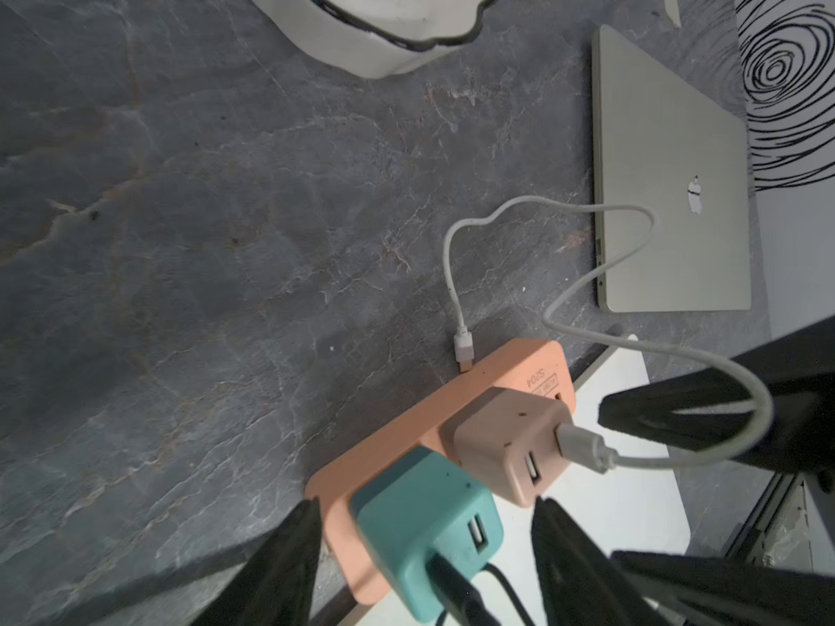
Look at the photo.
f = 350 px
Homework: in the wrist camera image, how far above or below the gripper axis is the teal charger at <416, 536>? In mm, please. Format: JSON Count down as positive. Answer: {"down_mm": 20}
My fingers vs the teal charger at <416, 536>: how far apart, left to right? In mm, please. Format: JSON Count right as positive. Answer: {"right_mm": -3}
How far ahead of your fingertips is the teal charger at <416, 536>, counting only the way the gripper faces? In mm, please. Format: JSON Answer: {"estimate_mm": 7}
